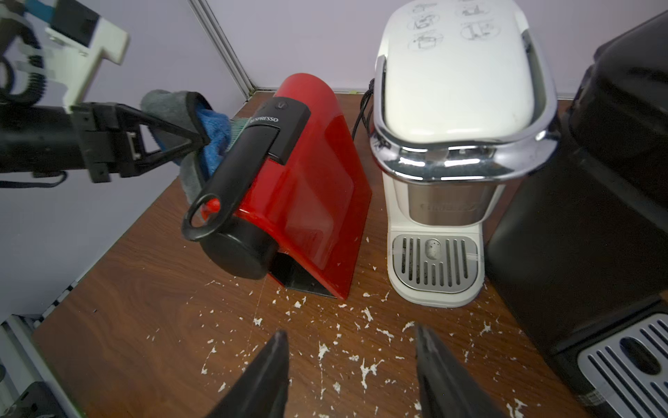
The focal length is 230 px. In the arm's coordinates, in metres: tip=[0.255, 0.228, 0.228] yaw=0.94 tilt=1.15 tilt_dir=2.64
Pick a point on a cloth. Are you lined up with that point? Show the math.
Cloth: at (213, 134)
Going straight down, the gripper lands at: (398, 385)
Offset right in the picture ~ -0.183 m
Offset up in the picture ~ 0.235 m
Picture right, in the arm's axes = (cos(yaw), sin(yaw)) = (cos(0.94), sin(0.94)) = (0.590, 0.808)
Picture up, in the arm's axes = (-sin(yaw), cos(yaw)) = (-0.808, 0.590)
Move = offset right * picture right + offset up * picture up = -0.183 * (0.590, 0.808) + 0.235 * (-0.808, 0.590) = (-0.298, -0.009) m
Goal = tip + move = (0.255, 0.228) + (-0.298, -0.009) = (-0.043, 0.219) m
Length of the move = sqrt((-0.298)**2 + (-0.009)**2) = 0.298 m
Lined up (within 0.02 m)? 0.298 >= 0.02, so no
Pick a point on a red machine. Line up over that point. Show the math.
Red machine: at (310, 180)
Going straight down, the gripper lands at: (398, 385)
Offset right in the picture ~ -0.051 m
Offset up in the picture ~ 0.151 m
Picture right, in the arm's axes = (cos(yaw), sin(yaw)) = (cos(0.94), sin(0.94)) = (0.590, 0.808)
Picture up, in the arm's axes = (-sin(yaw), cos(yaw)) = (-0.808, 0.590)
Move = offset right * picture right + offset up * picture up = -0.051 * (0.590, 0.808) + 0.151 * (-0.808, 0.590) = (-0.152, 0.048) m
Goal = tip + move = (0.255, 0.228) + (-0.152, 0.048) = (0.103, 0.276) m
Length of the move = sqrt((-0.152)**2 + 0.048**2) = 0.159 m
Lined up already (within 0.02 m)? 0.159 >= 0.02, so no
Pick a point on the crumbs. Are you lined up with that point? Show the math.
Crumbs: at (365, 314)
Going straight down, the gripper lands at: (398, 385)
Offset right in the picture ~ -0.032 m
Offset up in the picture ~ 0.071 m
Picture right, in the arm's axes = (cos(yaw), sin(yaw)) = (cos(0.94), sin(0.94)) = (0.590, 0.808)
Picture up, in the arm's axes = (-sin(yaw), cos(yaw)) = (-0.808, 0.590)
Move = offset right * picture right + offset up * picture up = -0.032 * (0.590, 0.808) + 0.071 * (-0.808, 0.590) = (-0.076, 0.016) m
Goal = tip + move = (0.255, 0.228) + (-0.076, 0.016) = (0.179, 0.244) m
Length of the move = sqrt((-0.076)**2 + 0.016**2) = 0.078 m
Lined up (within 0.02 m)? 0.078 >= 0.02, so no
